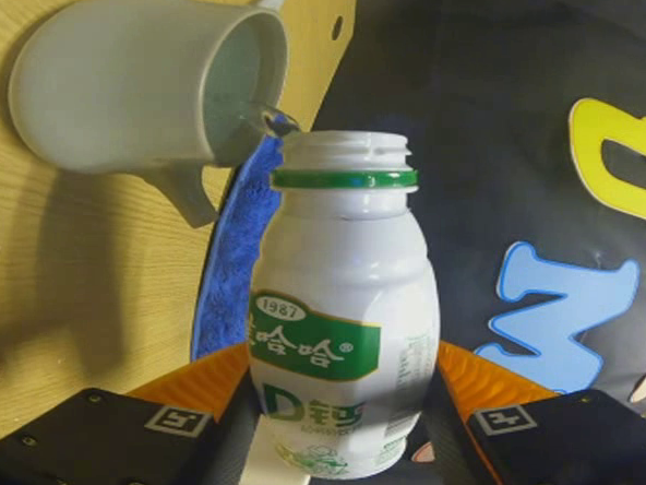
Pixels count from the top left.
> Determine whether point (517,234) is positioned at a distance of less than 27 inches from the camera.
yep
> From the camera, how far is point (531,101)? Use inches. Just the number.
18.8
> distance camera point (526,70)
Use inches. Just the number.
18.5
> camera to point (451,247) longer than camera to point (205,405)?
yep
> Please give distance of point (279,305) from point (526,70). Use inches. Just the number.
27.7
